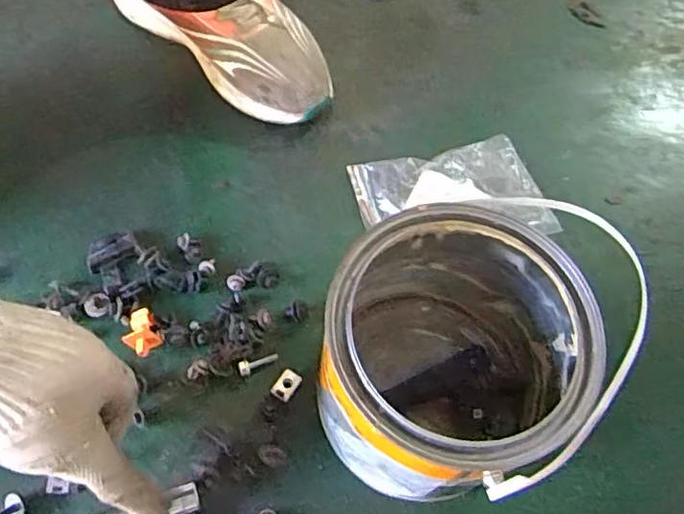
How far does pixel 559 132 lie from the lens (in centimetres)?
63.0

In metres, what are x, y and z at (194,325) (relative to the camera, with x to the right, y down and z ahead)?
(-0.118, 0.055, 0.500)

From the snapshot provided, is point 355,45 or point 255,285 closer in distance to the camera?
point 255,285

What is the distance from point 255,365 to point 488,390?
18.5 cm

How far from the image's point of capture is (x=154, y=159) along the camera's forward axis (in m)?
0.580

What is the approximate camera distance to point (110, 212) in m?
0.547

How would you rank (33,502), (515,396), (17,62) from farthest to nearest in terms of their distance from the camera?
(17,62), (515,396), (33,502)

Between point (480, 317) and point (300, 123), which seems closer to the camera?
point (480, 317)

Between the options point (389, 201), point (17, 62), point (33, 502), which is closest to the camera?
point (33, 502)

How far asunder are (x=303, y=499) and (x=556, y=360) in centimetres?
20.6

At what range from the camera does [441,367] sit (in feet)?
1.664

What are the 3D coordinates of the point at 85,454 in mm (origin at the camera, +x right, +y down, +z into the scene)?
(-147, 113, 360)

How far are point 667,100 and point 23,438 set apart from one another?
0.654 metres

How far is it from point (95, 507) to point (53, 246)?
0.219 metres

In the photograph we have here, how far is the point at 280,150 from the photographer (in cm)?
58.7

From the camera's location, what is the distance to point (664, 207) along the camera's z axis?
1.932 feet

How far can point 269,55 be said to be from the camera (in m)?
0.570

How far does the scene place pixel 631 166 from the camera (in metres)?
0.602

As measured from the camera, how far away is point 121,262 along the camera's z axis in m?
0.518

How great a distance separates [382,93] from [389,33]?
0.094m

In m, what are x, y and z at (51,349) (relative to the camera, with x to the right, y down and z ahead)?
(-0.158, 0.050, 0.340)

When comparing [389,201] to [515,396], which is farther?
[389,201]

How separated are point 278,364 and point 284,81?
10.15 inches
